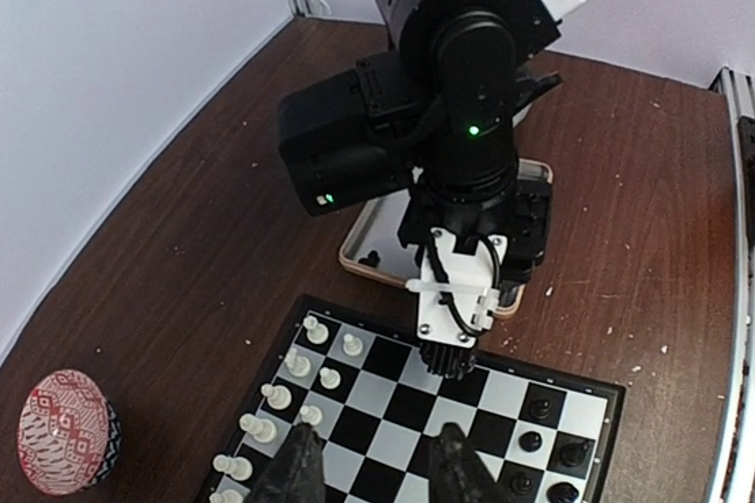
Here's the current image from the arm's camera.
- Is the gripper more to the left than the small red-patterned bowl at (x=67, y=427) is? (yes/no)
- No.
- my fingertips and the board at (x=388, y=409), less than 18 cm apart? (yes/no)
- No.
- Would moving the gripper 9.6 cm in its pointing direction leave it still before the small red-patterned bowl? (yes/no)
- Yes.
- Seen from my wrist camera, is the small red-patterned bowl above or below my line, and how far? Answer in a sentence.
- Seen from the wrist camera, the small red-patterned bowl sits off the gripper axis vertically, at 25.0 cm down.
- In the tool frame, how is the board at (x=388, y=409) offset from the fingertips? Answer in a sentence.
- Using the gripper's own axes, the move from the fingertips to the board at (x=388, y=409) is 1.0 cm right, 18.7 cm down and 16.9 cm forward.
